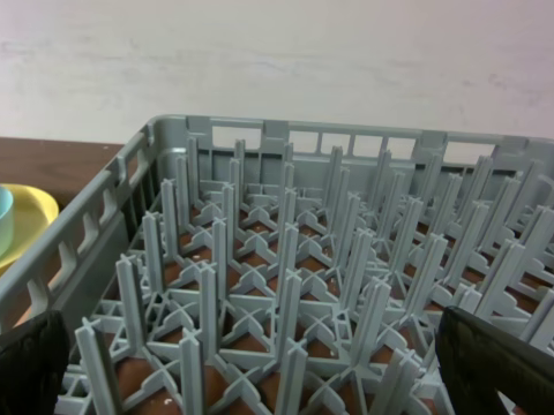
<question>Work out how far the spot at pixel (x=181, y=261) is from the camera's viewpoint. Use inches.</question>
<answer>13.9</answer>
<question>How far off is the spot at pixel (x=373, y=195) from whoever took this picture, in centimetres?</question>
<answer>45.3</answer>
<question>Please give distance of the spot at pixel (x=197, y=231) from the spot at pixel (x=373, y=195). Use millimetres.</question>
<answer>210</answer>
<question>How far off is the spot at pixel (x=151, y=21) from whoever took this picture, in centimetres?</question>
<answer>51.4</answer>
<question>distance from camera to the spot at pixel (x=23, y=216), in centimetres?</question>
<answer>40.3</answer>
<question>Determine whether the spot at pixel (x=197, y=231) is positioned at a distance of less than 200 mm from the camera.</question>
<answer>no</answer>
